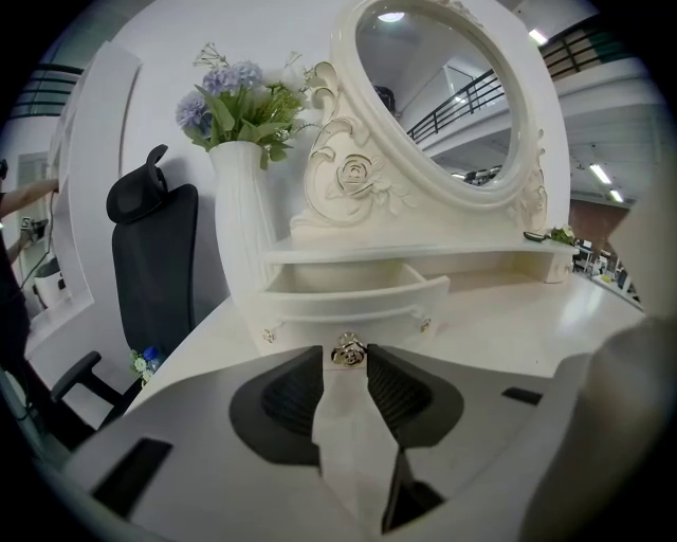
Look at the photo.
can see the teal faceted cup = no
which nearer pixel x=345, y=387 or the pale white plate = not visible
pixel x=220, y=328 range from camera (cm) = 17.8
distance to pixel x=221, y=211 minus distance to pixel x=319, y=320 (cm) = 7.3
3D distance between pixel x=421, y=230 and the tall vase at x=242, y=229 (cm) = 29.2
